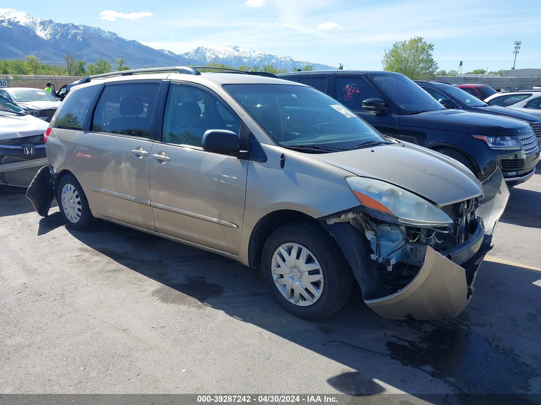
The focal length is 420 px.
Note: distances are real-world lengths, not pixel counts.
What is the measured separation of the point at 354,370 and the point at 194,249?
254 cm

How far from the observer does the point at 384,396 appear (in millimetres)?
2506

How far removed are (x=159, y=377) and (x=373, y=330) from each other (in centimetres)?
159

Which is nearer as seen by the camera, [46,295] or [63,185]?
[46,295]

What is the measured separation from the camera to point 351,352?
2.92 metres

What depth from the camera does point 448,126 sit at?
6219 mm

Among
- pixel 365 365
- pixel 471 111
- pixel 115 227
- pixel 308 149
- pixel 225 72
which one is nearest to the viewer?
pixel 365 365

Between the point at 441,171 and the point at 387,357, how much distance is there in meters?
1.49

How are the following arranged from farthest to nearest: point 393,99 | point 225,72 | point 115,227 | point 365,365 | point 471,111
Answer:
point 471,111
point 393,99
point 115,227
point 225,72
point 365,365

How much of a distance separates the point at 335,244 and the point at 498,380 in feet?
4.34

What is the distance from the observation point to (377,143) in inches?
153

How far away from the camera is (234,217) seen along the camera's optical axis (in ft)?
11.5

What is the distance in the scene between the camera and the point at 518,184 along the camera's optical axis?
6.86m

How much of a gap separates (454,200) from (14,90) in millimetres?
15306

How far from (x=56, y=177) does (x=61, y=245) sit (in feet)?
3.16

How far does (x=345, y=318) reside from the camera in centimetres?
335

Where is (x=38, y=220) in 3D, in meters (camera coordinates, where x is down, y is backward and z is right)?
(0.25, -5.88, -3.23)

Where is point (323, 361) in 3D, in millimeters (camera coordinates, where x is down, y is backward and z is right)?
(1073, -2826, 354)

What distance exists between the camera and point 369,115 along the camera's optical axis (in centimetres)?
677

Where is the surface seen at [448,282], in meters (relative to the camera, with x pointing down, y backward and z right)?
(0.51, -2.68, 1.13)

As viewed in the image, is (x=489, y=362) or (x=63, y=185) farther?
(x=63, y=185)

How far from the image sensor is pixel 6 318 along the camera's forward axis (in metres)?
3.34

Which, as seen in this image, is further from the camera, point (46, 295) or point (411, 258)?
point (46, 295)
